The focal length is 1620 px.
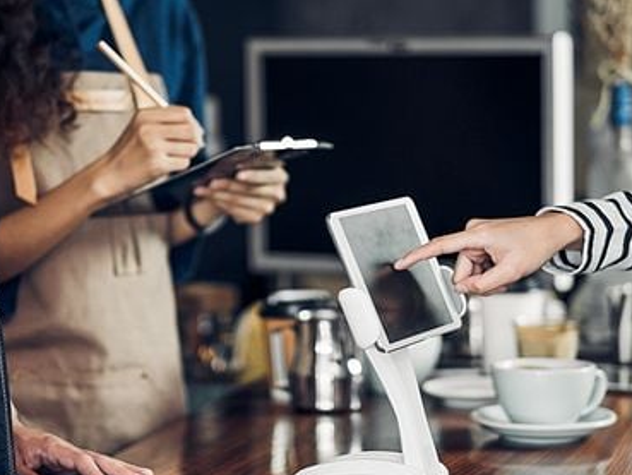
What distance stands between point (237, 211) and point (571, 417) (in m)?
0.67

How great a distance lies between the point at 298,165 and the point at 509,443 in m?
1.09

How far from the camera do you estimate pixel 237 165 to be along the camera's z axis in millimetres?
2384

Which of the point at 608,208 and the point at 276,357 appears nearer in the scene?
the point at 608,208

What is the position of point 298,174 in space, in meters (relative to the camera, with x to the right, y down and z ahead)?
(-0.03, -0.12, 3.13)

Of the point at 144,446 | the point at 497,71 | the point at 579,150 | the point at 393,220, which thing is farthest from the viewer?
the point at 579,150

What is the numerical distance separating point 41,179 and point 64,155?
6 cm

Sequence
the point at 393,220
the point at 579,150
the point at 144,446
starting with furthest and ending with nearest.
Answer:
1. the point at 579,150
2. the point at 144,446
3. the point at 393,220

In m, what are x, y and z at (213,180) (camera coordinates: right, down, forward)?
(-0.16, -0.09, 2.53)

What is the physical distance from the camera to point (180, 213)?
2.64 metres

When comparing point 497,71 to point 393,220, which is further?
point 497,71

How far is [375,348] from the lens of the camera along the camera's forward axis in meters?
1.77

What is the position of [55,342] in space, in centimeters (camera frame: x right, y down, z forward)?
(-41, 16, 252)

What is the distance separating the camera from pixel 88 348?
252cm

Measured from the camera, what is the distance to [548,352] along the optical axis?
2536mm

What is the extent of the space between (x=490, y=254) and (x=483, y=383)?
0.64 meters

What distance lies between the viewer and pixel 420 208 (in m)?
3.01

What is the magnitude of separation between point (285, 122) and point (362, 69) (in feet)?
0.66

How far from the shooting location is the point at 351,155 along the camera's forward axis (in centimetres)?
310

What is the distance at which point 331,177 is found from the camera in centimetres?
311

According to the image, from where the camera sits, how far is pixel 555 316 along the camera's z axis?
2806mm

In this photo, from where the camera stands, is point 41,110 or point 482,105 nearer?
point 41,110

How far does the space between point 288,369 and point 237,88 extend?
2.80 meters
